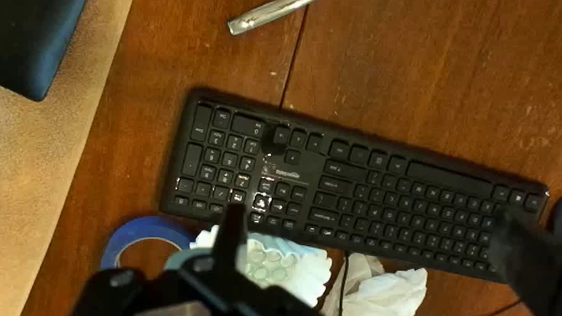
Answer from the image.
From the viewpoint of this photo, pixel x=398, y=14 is 18.9 inches away.
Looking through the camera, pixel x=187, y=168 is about 18.7 inches away.
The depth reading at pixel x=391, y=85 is 19.8 inches.
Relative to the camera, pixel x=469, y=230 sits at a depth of 21.8 inches.
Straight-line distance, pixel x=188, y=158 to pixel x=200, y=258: 14.4 inches.
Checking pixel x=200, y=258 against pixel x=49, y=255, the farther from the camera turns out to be pixel x=49, y=255.
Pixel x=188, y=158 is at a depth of 18.6 inches.
